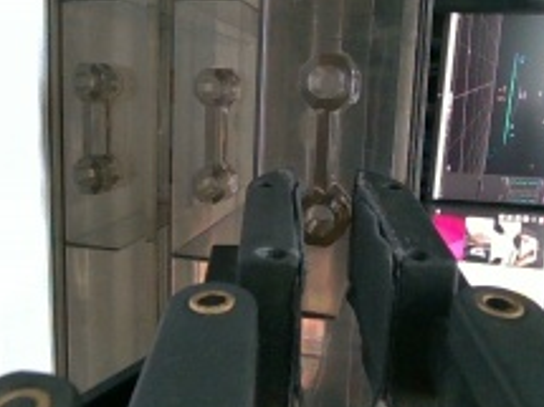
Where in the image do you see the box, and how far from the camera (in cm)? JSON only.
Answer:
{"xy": [112, 125], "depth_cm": 15.3}

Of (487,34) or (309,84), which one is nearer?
(309,84)

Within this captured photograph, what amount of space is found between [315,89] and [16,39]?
0.272ft

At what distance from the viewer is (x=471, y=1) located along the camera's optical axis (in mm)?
1351

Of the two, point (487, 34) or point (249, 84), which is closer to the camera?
point (249, 84)

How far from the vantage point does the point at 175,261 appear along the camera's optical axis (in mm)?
158

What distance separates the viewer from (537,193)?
4.848ft

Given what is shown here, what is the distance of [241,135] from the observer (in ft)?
0.472

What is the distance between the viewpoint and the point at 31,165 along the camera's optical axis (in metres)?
0.153

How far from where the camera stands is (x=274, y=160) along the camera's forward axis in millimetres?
131

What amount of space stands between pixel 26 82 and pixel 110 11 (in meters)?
0.030

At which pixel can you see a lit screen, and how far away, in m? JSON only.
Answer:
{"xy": [504, 99], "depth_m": 1.433}

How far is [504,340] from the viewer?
64mm

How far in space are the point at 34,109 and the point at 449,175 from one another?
1.446 meters

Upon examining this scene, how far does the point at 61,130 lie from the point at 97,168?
0.017 meters

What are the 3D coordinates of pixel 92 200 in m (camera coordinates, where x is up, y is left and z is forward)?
(0.001, 0.052, 0.159)

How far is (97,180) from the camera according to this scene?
0.494 feet

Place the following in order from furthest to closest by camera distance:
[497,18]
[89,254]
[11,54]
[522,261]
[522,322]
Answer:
[522,261], [497,18], [89,254], [11,54], [522,322]

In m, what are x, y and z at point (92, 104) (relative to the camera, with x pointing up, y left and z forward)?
(0.027, 0.050, 0.150)
